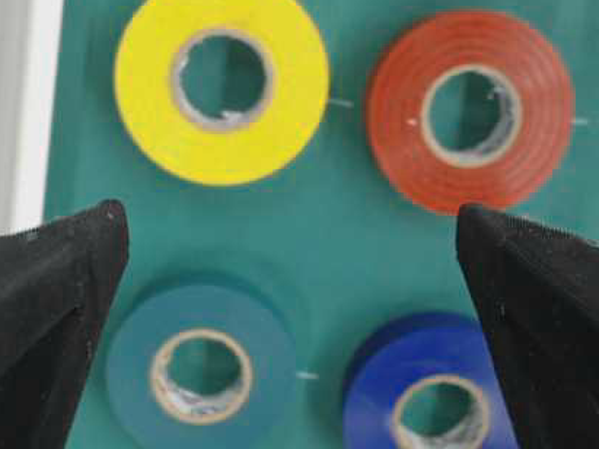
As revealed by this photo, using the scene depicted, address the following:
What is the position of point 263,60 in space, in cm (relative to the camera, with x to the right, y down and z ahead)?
(-1.3, -5.8, 32.8)

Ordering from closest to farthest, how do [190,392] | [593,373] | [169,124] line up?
[593,373] → [169,124] → [190,392]

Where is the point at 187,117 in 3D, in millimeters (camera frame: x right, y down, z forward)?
(-40, -39, 332)

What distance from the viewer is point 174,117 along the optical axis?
330 millimetres

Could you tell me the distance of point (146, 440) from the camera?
35.7cm

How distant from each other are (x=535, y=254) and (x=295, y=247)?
0.245 m

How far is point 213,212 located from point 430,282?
0.091 m

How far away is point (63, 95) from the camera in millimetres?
345

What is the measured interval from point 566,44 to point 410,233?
0.306ft

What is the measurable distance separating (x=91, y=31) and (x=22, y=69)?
0.103 feet

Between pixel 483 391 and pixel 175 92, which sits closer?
pixel 175 92

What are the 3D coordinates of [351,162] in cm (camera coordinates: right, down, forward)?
(2.0, -2.4, 35.7)

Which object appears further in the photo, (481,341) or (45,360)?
(481,341)

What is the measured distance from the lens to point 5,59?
344 mm

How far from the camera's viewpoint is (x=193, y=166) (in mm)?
335

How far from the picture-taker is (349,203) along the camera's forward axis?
14.23 inches

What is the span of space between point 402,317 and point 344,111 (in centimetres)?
8.6

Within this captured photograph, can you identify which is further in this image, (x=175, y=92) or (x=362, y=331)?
(x=362, y=331)

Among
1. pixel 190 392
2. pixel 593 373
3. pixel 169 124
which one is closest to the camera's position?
pixel 593 373

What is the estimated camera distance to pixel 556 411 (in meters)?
0.129

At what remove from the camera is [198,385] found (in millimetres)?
369

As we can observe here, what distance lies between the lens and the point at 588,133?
0.361m

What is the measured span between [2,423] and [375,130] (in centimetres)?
23.2
